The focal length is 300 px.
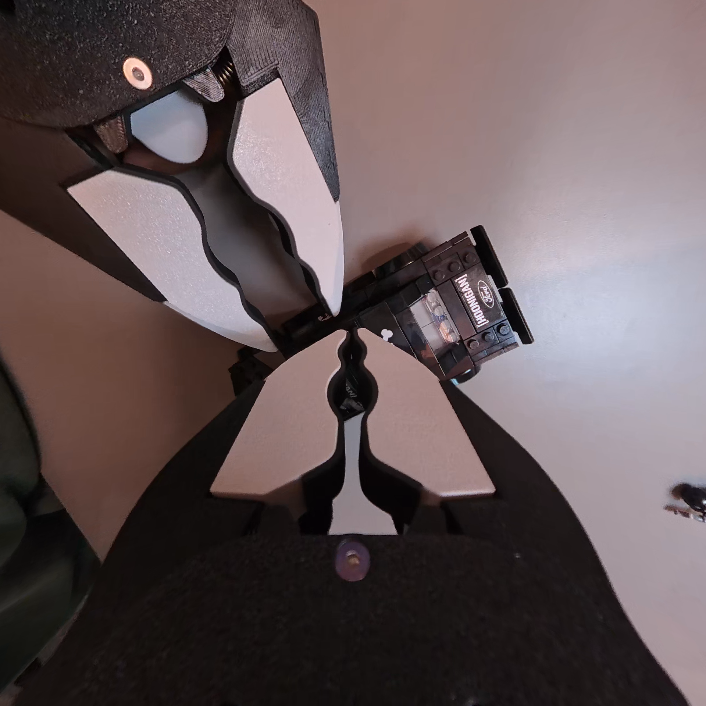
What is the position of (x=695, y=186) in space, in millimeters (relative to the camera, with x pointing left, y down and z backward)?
(-172, -84, -148)

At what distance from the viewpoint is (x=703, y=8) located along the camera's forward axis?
0.424 ft

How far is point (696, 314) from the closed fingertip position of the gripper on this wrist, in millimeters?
194

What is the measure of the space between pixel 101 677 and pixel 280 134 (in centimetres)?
12.7

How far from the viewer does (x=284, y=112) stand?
94 mm

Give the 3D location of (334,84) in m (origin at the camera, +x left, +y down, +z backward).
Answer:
(0.010, -0.135, -0.149)

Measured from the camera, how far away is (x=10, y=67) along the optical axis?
0.219 feet

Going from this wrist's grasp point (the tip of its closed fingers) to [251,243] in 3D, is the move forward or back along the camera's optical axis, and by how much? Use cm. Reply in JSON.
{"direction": "forward", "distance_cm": 3.0}

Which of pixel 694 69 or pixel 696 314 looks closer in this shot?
pixel 694 69

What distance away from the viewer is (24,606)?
212mm

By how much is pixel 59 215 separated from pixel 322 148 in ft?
0.271

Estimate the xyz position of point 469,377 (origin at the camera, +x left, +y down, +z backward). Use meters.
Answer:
(-0.063, 0.013, -0.161)

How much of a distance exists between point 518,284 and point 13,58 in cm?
20.1

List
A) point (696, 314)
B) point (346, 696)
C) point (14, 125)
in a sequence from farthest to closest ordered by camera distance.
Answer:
1. point (696, 314)
2. point (14, 125)
3. point (346, 696)

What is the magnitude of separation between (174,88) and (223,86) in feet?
0.047

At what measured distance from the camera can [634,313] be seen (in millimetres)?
168

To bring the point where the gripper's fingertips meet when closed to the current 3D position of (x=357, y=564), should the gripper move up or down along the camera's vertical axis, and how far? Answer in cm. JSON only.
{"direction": "down", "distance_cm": 4.5}

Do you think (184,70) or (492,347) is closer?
(184,70)

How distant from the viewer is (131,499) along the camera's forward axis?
0.240 metres

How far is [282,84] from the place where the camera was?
90 millimetres

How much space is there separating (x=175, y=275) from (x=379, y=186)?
114 mm

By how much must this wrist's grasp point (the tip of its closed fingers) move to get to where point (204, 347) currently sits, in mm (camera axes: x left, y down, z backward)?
(98, 4, -52)

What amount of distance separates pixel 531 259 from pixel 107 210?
189 millimetres

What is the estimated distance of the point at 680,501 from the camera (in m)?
0.200

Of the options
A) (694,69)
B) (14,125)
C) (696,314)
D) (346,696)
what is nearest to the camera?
(346,696)

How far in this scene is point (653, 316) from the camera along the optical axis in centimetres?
16.8
